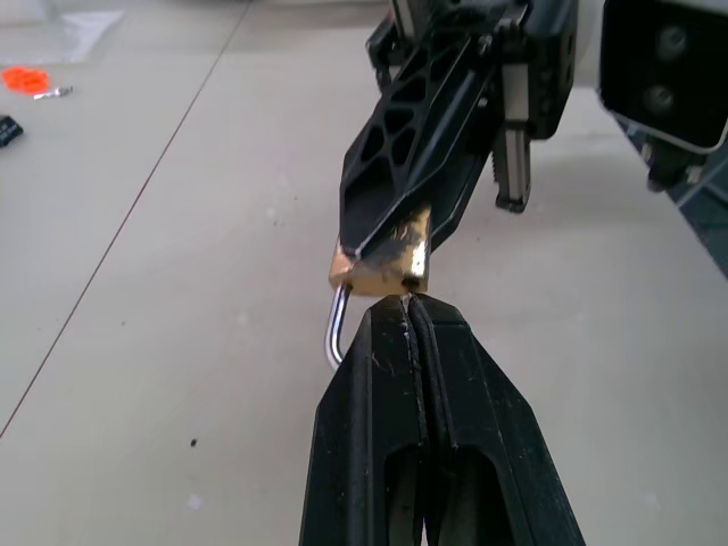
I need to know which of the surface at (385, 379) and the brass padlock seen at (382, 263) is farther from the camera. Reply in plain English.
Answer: In terms of distance to the camera, between the surface at (385, 379) and the brass padlock seen at (382, 263) the larger belongs to the brass padlock seen at (382, 263).
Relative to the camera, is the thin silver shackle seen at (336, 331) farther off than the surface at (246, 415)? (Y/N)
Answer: N
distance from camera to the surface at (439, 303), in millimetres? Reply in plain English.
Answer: The surface at (439, 303) sits 88 millimetres from the camera.
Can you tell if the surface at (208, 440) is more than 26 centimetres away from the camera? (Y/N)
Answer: N
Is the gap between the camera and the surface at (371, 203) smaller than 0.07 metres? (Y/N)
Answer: N
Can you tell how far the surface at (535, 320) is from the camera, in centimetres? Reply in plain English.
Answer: Relative to the camera, the surface at (535, 320) sits at a depth of 24.2 centimetres.
